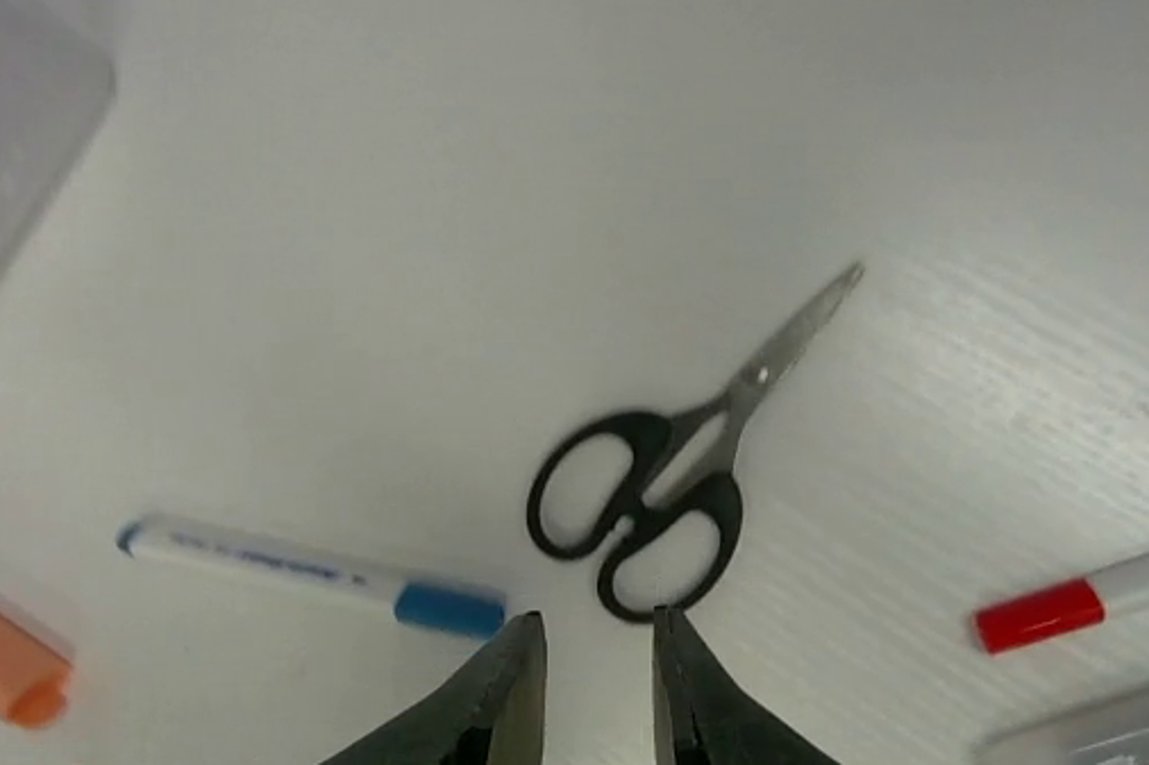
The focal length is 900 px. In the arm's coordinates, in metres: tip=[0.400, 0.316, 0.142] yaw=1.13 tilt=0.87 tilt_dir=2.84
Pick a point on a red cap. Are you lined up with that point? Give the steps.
Red cap: pixel (1066, 607)
Spot straight below the gripper: (671, 576)
Gap right in the image ≈ 0.103 m
Gap up in the image ≈ -0.007 m
Image right, in the arm's axes = (cos(yaw), sin(yaw)) = (cos(1.13), sin(1.13)) = (0.427, 0.904)
Image up, in the arm's axes = (-sin(yaw), cos(yaw)) = (-0.904, 0.427)
Move = gap right × image right + gap up × image up = 0.103 × (0.427, 0.904) + (-0.007) × (-0.904, 0.427) = (0.050, 0.090) m
Target = tip + move = (0.400, 0.316) + (0.050, 0.090) = (0.450, 0.406) m
Length of the move = √(0.050² + 0.090²) = 0.103 m
Lined up (within 0.02 m)? 0.103 ≥ 0.02, so no
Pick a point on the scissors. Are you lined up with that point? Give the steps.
Scissors: pixel (707, 489)
Spot straight below the gripper: (671, 576)
Gap right in the image ≈ 0.010 m
Gap up in the image ≈ 0.025 m
Image right, in the arm's axes = (cos(yaw), sin(yaw)) = (cos(1.13), sin(1.13)) = (0.427, 0.904)
Image up, in the arm's axes = (-sin(yaw), cos(yaw)) = (-0.904, 0.427)
Move = gap right × image right + gap up × image up = 0.010 × (0.427, 0.904) + 0.025 × (-0.904, 0.427) = (-0.018, 0.020) m
Target = tip + move = (0.400, 0.316) + (-0.018, 0.020) = (0.382, 0.336) m
Length of the move = √((-0.018)² + 0.020²) = 0.027 m
Lined up (within 0.02 m)? 0.027 ≥ 0.02, so no
